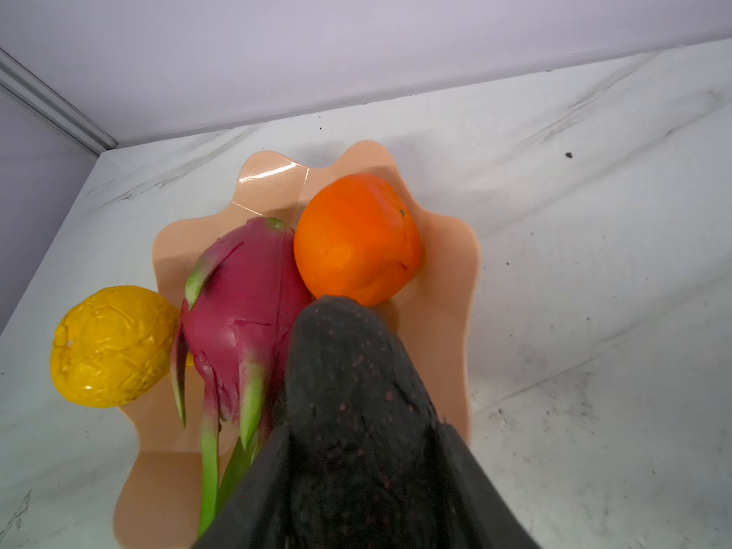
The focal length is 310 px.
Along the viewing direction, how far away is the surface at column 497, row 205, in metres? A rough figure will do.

0.24 metres

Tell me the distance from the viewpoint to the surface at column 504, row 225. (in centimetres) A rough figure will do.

23 centimetres

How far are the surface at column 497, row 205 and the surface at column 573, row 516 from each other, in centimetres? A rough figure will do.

18 centimetres

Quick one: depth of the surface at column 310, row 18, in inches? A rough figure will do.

11 inches

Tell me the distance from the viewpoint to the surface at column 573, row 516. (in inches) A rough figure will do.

6 inches

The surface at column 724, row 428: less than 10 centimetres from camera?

no

